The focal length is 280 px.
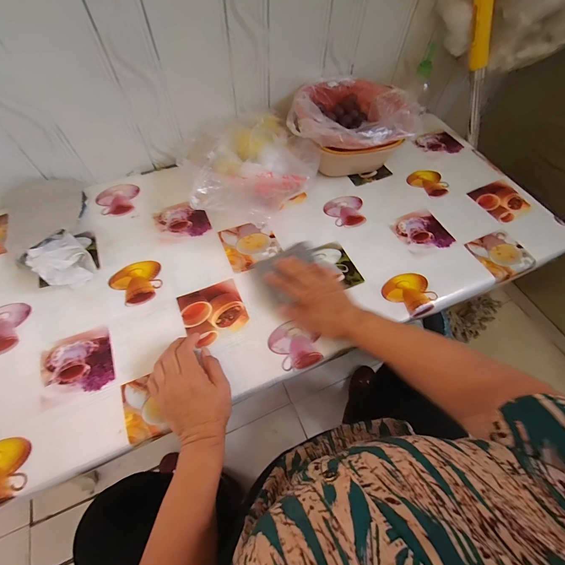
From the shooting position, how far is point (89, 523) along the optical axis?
1.424 ft

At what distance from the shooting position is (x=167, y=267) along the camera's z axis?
48.8cm

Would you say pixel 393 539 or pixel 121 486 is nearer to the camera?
pixel 393 539

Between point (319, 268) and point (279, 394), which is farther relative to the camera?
point (279, 394)

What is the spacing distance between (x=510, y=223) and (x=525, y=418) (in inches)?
17.66

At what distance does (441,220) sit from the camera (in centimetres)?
56.2

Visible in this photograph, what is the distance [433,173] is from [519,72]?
21.25 inches

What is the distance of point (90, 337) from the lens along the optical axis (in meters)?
0.425

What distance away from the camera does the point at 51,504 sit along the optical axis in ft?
2.392

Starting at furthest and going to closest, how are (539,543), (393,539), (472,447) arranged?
(472,447) > (393,539) > (539,543)

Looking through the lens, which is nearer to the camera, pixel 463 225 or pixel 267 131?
pixel 267 131

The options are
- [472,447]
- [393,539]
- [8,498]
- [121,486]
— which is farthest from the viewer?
[121,486]

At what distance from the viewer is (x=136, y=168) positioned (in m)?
0.587

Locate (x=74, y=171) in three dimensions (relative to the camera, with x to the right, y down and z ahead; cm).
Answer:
(-41.2, -22.0, 53.4)

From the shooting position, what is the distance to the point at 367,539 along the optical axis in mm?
206

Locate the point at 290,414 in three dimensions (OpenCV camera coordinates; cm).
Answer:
(2.2, 39.9, 86.3)

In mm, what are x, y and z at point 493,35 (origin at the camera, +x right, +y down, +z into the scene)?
(430, -506, 565)

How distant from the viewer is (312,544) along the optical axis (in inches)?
8.47

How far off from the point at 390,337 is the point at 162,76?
56.6cm

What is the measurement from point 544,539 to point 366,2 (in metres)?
0.769

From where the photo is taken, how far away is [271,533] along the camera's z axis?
234mm

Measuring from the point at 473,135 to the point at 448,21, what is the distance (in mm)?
246

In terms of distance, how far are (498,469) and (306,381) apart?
682 mm
